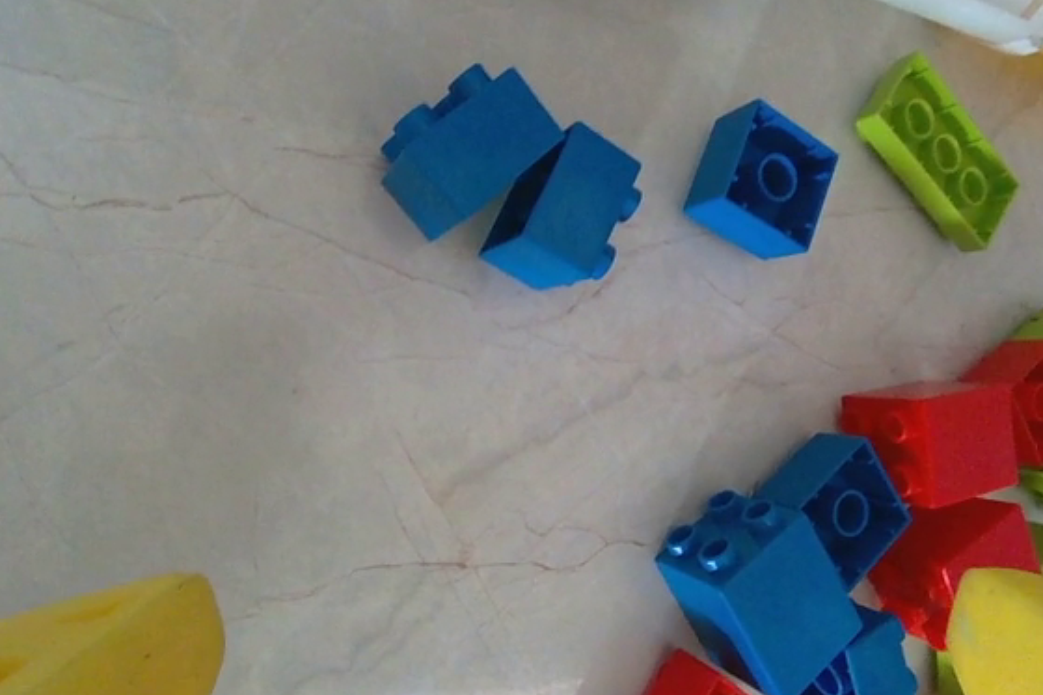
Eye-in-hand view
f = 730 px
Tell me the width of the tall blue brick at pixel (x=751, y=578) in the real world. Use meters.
Approx. 0.041 m.

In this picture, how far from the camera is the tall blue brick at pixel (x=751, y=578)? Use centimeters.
Approx. 17.9 cm.

